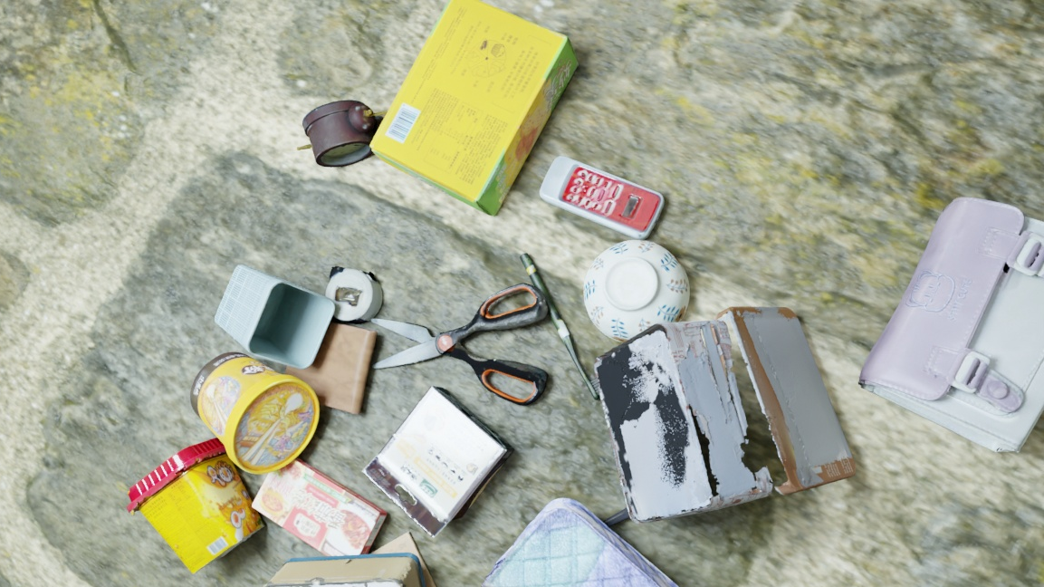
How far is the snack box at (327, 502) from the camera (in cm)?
97.1
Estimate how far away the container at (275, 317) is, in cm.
98.0
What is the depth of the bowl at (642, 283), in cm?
88.0
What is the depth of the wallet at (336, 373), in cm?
99.9
